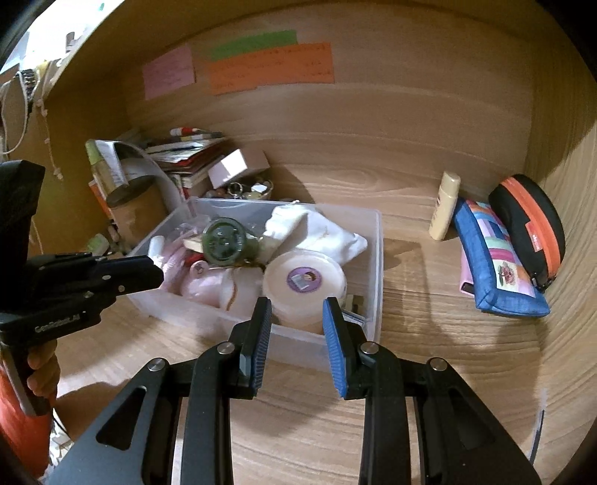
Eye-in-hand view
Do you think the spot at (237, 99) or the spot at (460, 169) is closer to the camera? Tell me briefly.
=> I'd say the spot at (460, 169).
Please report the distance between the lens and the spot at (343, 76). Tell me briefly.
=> Around 24.3cm.
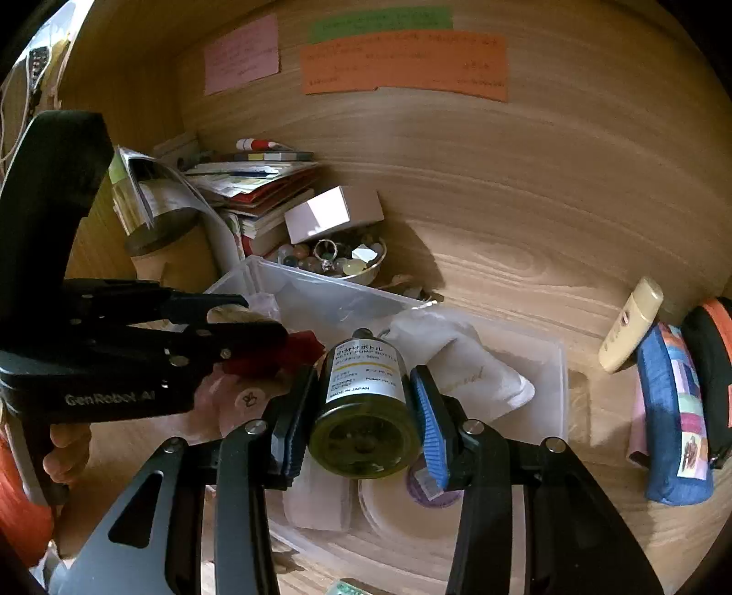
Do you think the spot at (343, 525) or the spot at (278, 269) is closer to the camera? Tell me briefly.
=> I'd say the spot at (343, 525).
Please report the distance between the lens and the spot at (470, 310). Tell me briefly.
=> Around 30.2cm.
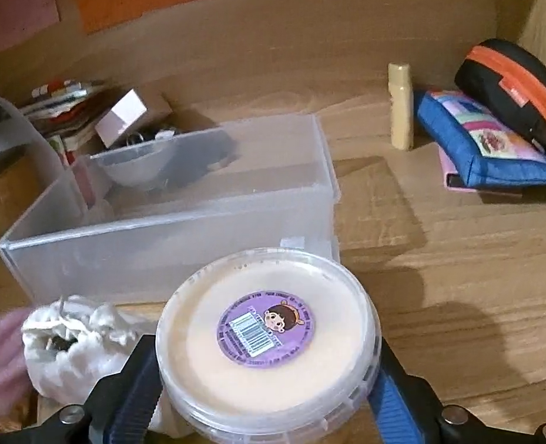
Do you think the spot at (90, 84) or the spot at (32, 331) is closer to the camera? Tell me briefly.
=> I'd say the spot at (32, 331).
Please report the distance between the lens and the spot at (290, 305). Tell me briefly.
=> Around 10.8cm.
